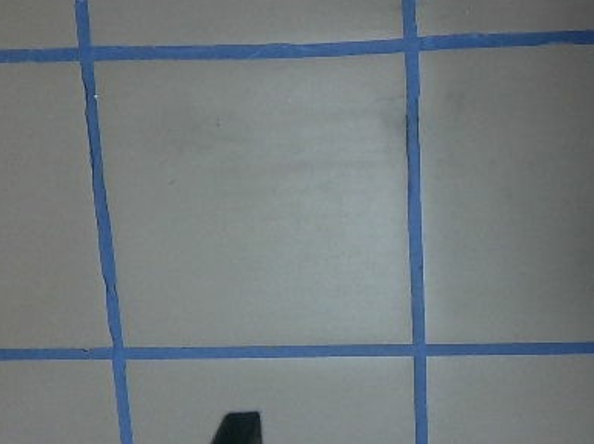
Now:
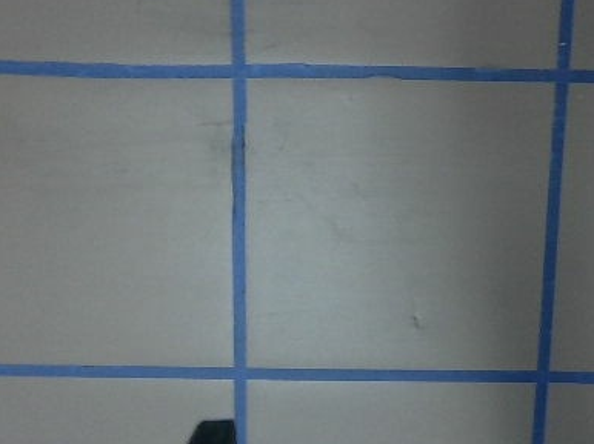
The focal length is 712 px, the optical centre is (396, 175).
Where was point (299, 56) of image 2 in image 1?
[472, 25]
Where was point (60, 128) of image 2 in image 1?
[235, 111]
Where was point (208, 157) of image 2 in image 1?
[382, 133]
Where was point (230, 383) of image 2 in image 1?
[409, 360]
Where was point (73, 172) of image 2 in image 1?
[248, 155]
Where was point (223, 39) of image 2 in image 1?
[395, 12]
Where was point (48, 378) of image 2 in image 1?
[228, 360]
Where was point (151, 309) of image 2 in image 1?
[328, 289]
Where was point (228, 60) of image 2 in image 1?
[400, 34]
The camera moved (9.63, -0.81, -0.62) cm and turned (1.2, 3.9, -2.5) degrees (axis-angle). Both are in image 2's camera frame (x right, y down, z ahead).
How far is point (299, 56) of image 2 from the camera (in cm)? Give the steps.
Same point in image 1: (472, 25)
Lens distortion: small
Corrected for the turn = (472, 25) rotated by (-1.2, -3.9, 2.5) degrees = (429, 44)
Disparity in x = 429 − 299 = 130 px
Pixels from centre = 429 − 396 = 33 px
Depth = (focal length × move right − pixels from centre × move ahead) ÷ disparity = (712 × 9.63 − 33 × (-0.62)) ÷ 130 = (6856.56 − (-20.46)) ÷ 130 = 6877.02 ÷ 130 = 52.9 cm
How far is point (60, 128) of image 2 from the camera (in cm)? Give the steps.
Same point in image 1: (235, 111)
Lens distortion: small
Corrected for the turn = (235, 111) rotated by (-1.2, -3.9, 2.5) degrees = (186, 117)
Disparity in x = 186 − 60 = 126 px
Pixels from centre = 186 − 396 = -210 px
Depth = (focal length × move right − pixels from centre × move ahead) ÷ disparity = (712 × 9.63 − (-210) × (-0.62)) ÷ 126 = (6856.56 − 130.2) ÷ 126 = 6726.36 ÷ 126 = 53.4 cm
